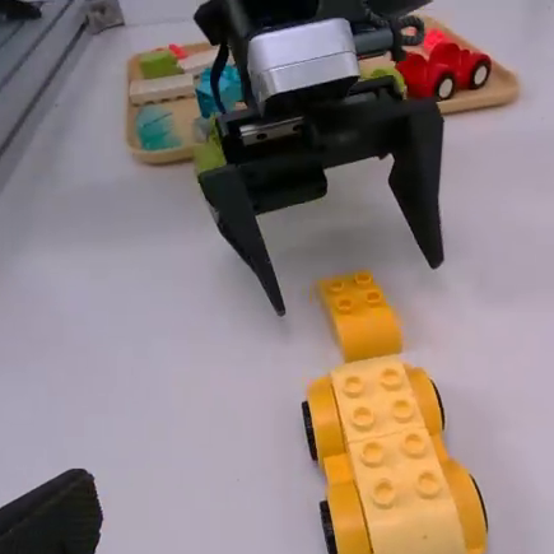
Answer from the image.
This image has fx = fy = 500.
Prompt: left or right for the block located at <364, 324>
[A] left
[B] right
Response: B

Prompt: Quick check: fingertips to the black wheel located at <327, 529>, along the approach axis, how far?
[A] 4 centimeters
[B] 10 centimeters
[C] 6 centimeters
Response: C

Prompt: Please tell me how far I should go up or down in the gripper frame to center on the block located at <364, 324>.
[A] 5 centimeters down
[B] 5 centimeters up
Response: A

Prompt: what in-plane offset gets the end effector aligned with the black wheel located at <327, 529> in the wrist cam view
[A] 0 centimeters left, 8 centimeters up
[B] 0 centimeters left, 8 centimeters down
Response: B

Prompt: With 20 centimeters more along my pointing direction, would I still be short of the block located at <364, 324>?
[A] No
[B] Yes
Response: A

